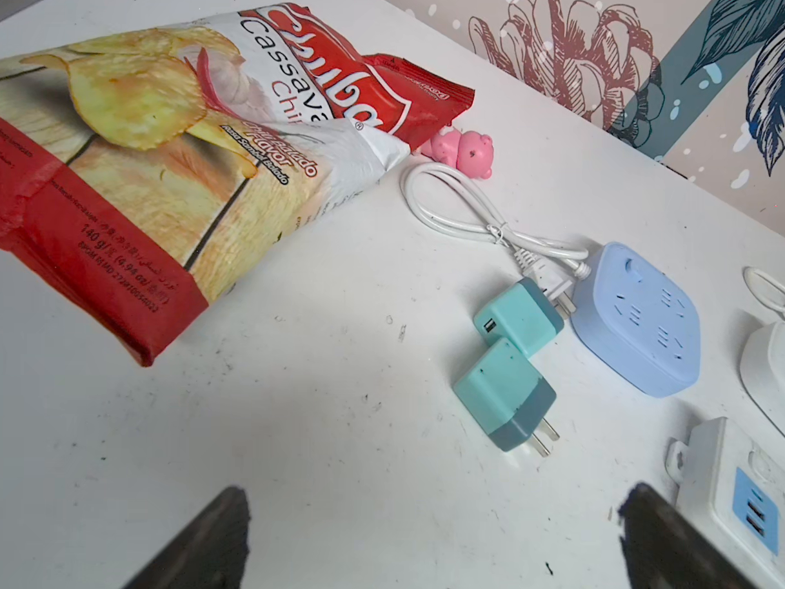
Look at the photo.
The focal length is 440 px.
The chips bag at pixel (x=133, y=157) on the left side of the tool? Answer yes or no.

Yes.

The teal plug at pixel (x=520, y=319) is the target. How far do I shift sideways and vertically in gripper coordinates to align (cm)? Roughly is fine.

6 cm right, then 7 cm down.

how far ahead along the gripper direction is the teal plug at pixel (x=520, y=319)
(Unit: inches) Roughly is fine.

7 in.

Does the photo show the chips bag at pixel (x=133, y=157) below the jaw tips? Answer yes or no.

No.

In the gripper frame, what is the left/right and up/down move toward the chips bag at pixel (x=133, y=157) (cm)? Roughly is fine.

13 cm left, then 4 cm up.

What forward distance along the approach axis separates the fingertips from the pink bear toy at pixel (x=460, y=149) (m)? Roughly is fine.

0.28 m.

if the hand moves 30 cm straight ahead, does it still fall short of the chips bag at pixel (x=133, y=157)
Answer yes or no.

No.

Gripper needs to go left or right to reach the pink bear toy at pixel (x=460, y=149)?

Right.

